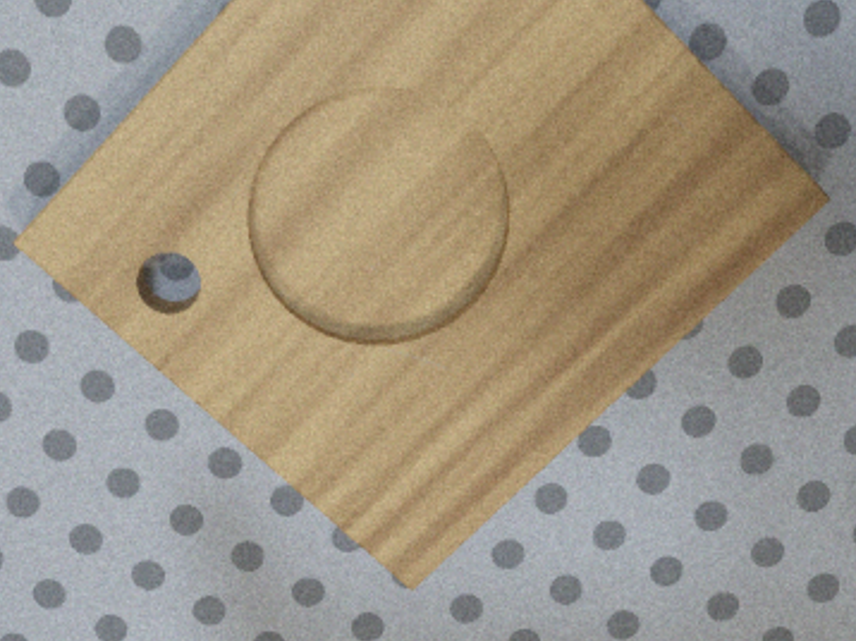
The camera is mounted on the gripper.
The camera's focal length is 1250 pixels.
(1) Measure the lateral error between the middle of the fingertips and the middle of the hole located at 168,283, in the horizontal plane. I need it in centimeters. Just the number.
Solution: 3.4
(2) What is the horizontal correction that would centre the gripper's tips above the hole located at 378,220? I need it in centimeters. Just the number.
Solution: 2.0
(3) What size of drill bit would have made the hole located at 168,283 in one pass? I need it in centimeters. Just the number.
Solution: 1.0
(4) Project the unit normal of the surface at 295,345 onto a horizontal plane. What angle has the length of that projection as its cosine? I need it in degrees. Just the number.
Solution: 90
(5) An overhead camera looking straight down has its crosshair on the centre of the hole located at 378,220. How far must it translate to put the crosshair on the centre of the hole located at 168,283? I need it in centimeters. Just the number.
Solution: 3.5
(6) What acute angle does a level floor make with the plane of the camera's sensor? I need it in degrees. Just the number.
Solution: 17
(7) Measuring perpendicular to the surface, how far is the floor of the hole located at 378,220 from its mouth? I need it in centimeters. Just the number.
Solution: 0.3
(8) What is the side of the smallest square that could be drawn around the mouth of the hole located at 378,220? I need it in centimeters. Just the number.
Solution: 4.2
